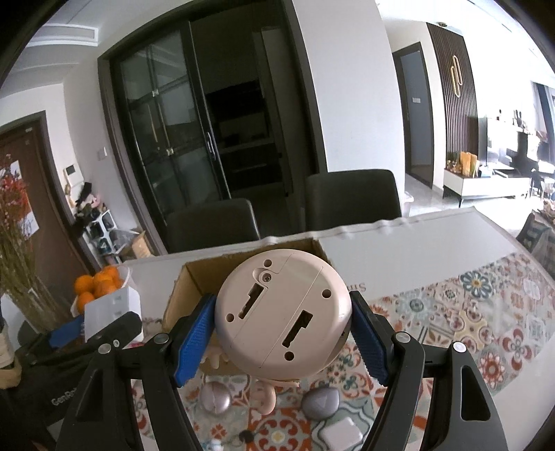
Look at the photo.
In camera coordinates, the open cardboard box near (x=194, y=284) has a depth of 36 centimetres.
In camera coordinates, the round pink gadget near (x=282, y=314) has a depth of 9 centimetres.
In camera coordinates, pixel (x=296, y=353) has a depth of 8 centimetres.
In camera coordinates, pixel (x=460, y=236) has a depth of 47 centimetres.
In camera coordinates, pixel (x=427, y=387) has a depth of 21 centimetres.
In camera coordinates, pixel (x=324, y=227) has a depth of 81 centimetres.
